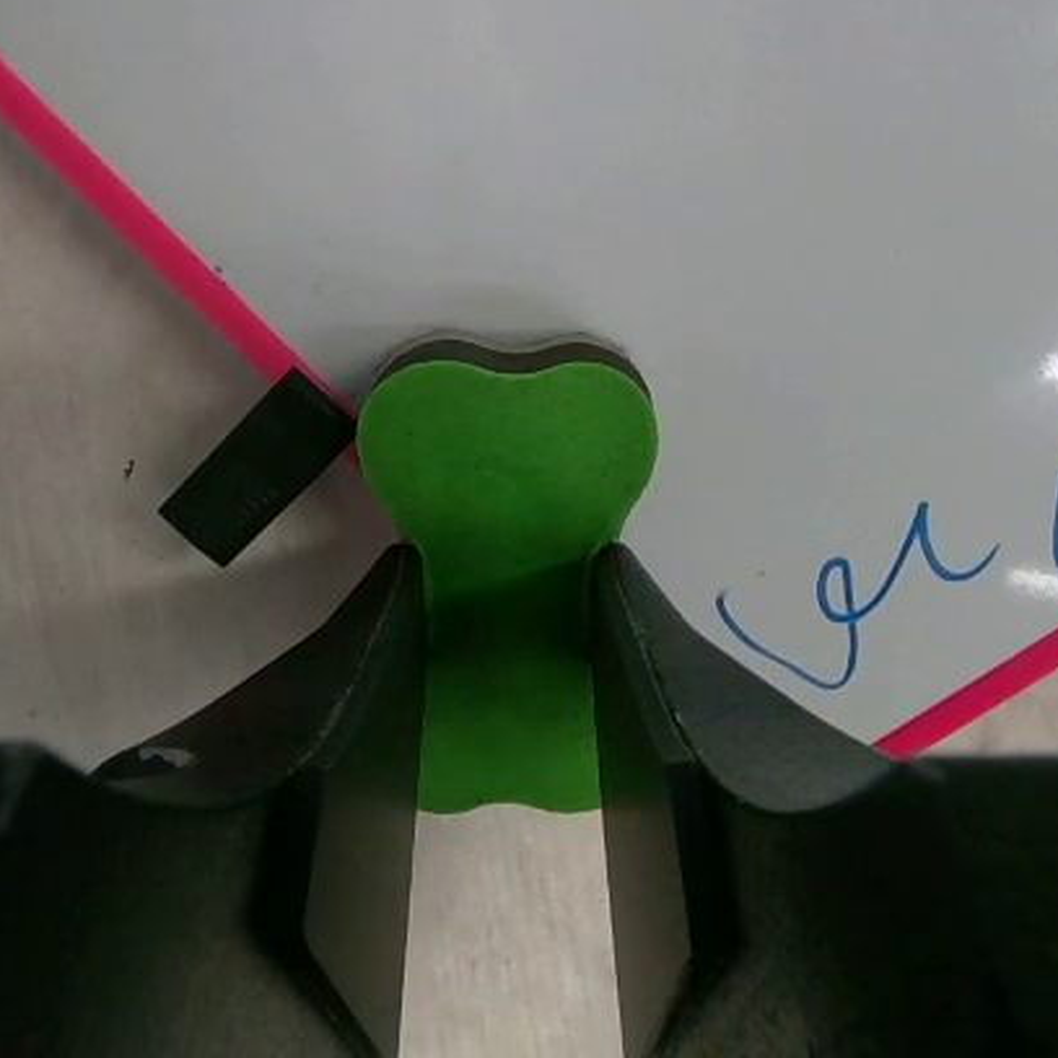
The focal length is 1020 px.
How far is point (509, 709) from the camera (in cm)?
14.2
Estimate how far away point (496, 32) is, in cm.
13.1
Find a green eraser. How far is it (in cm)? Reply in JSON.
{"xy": [506, 460], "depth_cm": 13.1}
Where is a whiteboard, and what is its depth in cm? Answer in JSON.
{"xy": [921, 136], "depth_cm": 13.1}
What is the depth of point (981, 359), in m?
0.140
